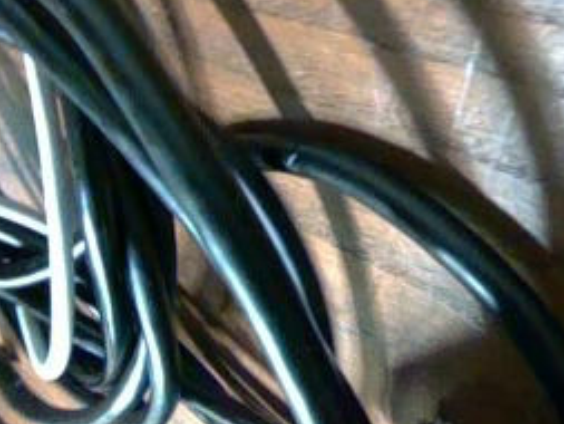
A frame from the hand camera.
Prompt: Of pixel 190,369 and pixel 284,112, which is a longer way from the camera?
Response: pixel 190,369

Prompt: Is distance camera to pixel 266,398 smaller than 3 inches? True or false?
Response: False.

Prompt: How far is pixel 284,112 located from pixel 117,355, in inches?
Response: 1.9

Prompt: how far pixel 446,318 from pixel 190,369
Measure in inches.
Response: 2.3

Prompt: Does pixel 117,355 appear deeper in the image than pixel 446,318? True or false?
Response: True.

